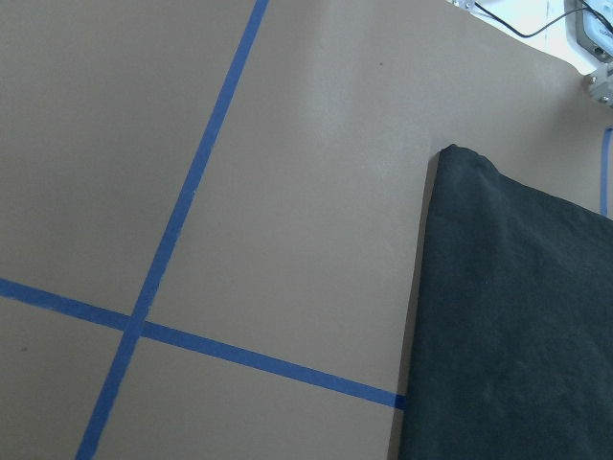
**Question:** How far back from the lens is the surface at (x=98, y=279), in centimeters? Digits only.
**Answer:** 28.5

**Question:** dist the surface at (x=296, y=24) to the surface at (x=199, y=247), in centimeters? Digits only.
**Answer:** 22.0

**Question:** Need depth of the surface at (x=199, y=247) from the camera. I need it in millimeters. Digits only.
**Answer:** 312

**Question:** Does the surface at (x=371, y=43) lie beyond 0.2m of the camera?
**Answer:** yes

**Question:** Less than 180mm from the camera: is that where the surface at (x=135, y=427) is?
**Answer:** no

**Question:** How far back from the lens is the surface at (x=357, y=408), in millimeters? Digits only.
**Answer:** 320

